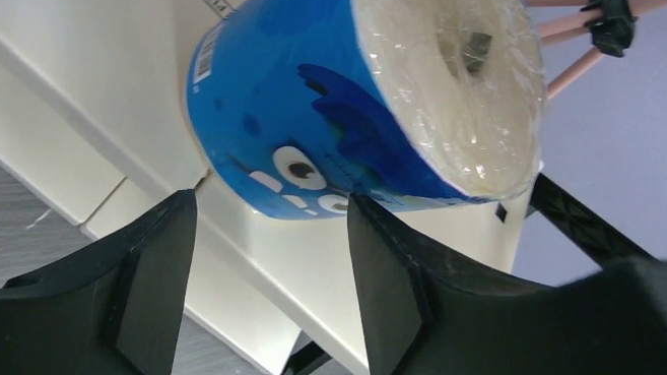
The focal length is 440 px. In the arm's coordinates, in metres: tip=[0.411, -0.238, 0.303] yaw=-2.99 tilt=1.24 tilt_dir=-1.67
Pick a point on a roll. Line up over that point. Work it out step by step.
Roll: pixel (365, 90)
Where the gripper would land: (203, 218)
Offset right in the picture ≈ -0.005 m (as if seen from straight overhead; perspective puts the point's pixel right of the landing spot)
Offset up in the picture ≈ 0.021 m
Picture right, in the arm's axes = (cos(yaw), sin(yaw)) = (cos(-2.99), sin(-2.99)) = (-0.989, -0.151)
Picture up, in the arm's axes = (-sin(yaw), cos(yaw)) = (0.151, -0.989)
Move = offset right × picture right + offset up × picture up = -0.005 × (-0.989, -0.151) + 0.021 × (0.151, -0.989) = (0.008, -0.020) m
New position = tip + move = (0.411, -0.238) + (0.008, -0.020) = (0.419, -0.258) m
Length of the move = √(0.008² + (-0.020)²) = 0.022 m
Lined up before moving (within 0.02 m)? 0.022 ≥ 0.02, so no
